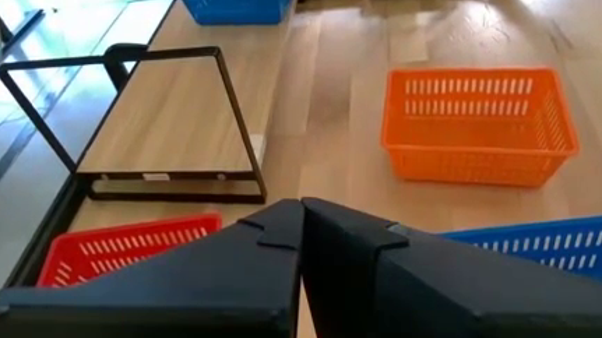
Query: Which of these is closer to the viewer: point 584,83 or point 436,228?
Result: point 436,228
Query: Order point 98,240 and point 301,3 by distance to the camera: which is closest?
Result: point 98,240
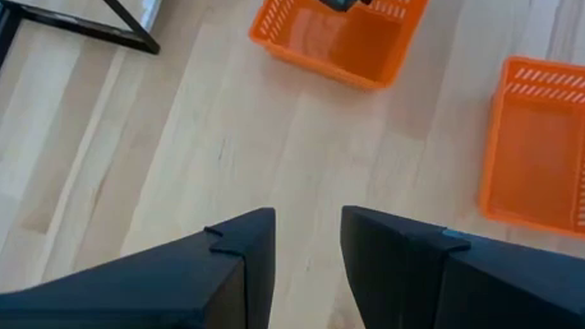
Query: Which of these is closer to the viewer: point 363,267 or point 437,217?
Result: point 363,267
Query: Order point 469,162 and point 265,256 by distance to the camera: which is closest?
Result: point 265,256
